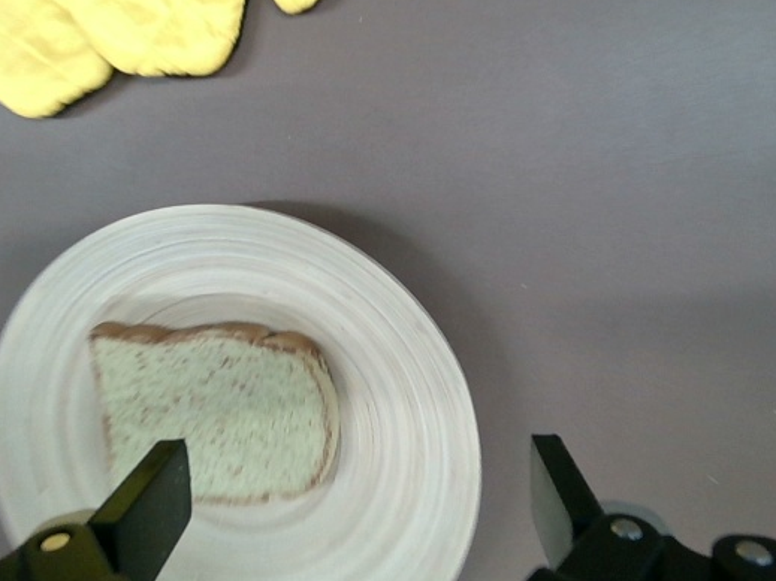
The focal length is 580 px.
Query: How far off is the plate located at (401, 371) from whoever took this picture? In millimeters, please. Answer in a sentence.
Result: The plate located at (401, 371) lies at roughly 329 mm from the camera.
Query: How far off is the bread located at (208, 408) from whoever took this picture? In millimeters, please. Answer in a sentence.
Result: The bread located at (208, 408) lies at roughly 344 mm from the camera.
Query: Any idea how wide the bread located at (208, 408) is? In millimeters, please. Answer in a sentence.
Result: To fit around the bread located at (208, 408), the fingers should spread 147 mm.
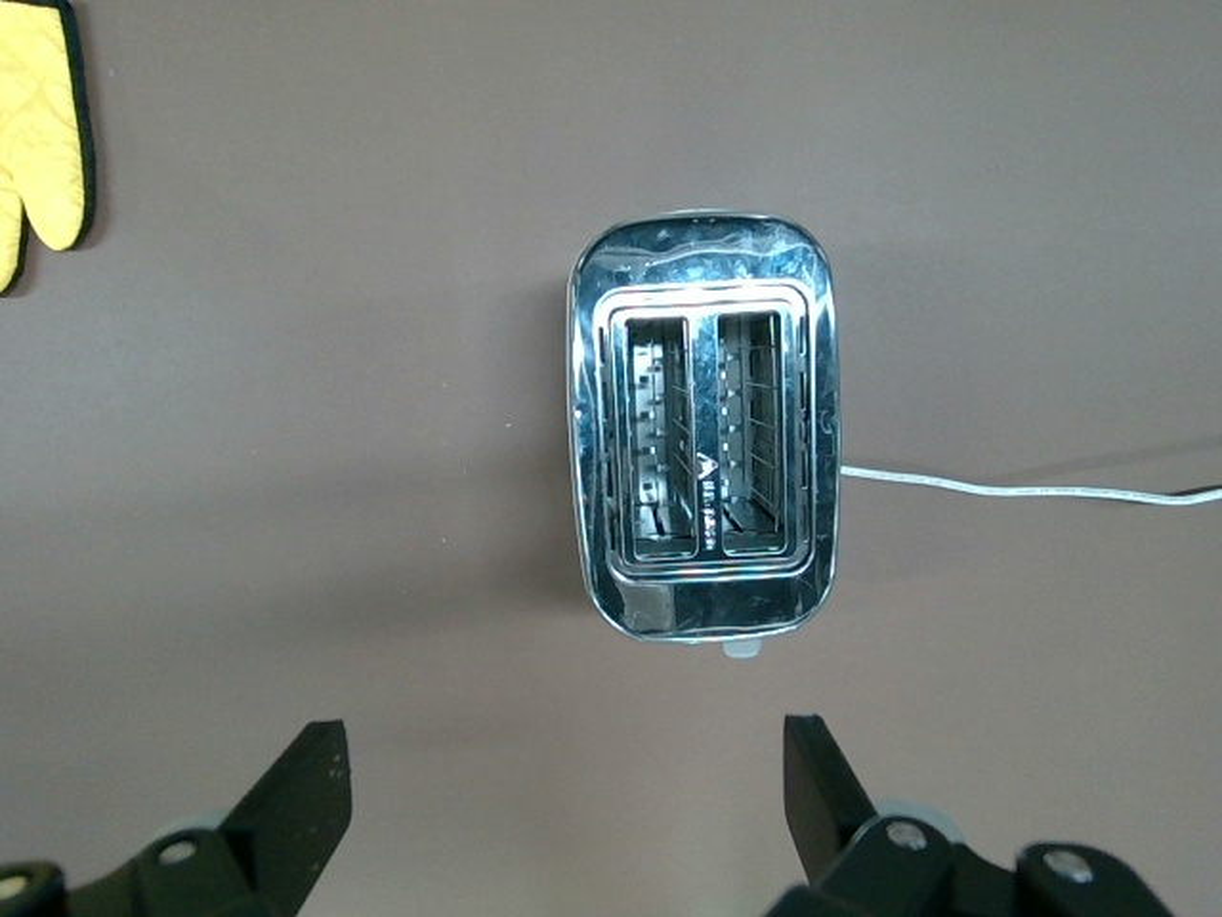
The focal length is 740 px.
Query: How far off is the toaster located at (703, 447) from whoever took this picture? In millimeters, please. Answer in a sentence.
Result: The toaster located at (703, 447) lies at roughly 423 mm from the camera.
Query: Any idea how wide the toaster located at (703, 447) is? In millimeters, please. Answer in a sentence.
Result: To fit around the toaster located at (703, 447), the fingers should spread 154 mm.
